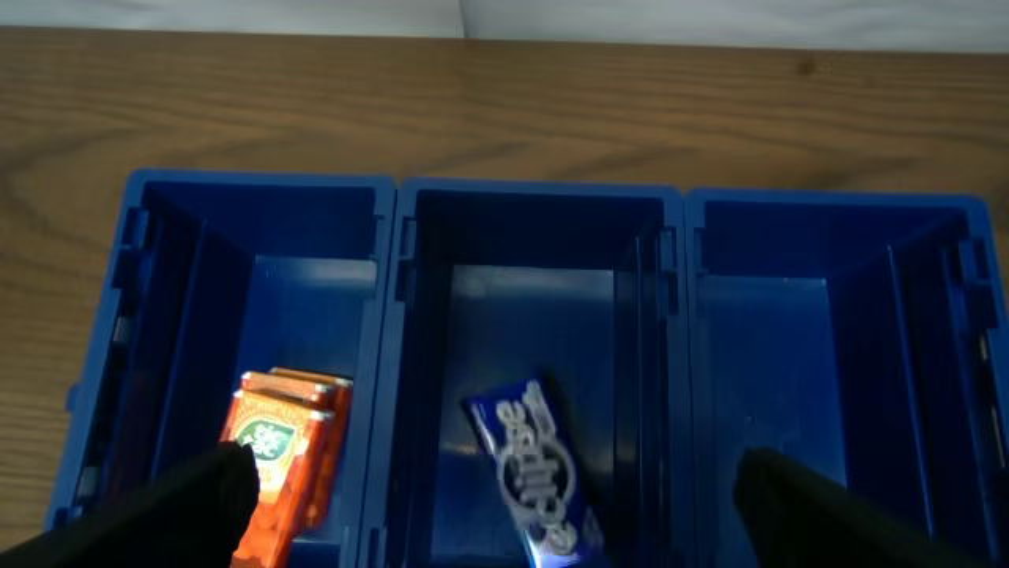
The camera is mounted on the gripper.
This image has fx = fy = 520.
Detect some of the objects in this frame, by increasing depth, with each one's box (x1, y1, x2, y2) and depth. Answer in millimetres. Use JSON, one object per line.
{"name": "orange snack packet", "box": [221, 390, 333, 568], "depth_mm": 192}
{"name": "orange snack packet", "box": [241, 372, 336, 410], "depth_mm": 202}
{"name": "blue snack package", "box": [462, 379, 609, 568], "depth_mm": 209}
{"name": "orange snack packet", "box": [270, 368, 353, 527], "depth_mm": 212}
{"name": "blue plastic bin", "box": [47, 170, 396, 568], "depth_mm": 216}
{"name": "blue plastic bin", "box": [686, 191, 1009, 566], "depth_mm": 218}
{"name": "blue plastic bin", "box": [359, 178, 694, 568], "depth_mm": 248}

